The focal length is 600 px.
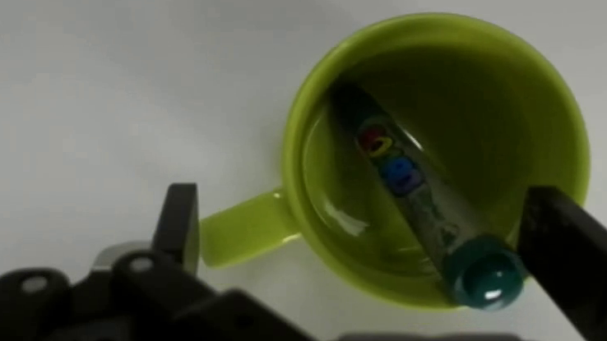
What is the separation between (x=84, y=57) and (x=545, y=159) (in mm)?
199

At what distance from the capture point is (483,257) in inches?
6.38

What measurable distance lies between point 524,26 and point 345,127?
0.098 m

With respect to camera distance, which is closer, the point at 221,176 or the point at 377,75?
the point at 377,75

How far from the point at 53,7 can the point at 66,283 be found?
20.4 cm

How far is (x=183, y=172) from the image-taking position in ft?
0.891

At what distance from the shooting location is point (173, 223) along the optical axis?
13.3 cm

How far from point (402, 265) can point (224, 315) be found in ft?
0.426

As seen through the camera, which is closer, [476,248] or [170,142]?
[476,248]

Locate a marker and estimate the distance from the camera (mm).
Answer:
(428,202), 184 mm

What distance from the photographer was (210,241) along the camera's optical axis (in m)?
0.195

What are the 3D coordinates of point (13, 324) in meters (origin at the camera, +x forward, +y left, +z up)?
(0.095, 0.047, -0.025)

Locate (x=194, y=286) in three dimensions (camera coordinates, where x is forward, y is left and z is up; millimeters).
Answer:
(108, 20, -21)

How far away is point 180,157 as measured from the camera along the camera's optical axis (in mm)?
271

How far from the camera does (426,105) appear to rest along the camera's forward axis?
0.249 metres

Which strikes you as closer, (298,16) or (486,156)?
(486,156)

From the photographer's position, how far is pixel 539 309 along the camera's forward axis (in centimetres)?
27.3

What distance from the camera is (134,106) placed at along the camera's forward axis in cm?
27.2
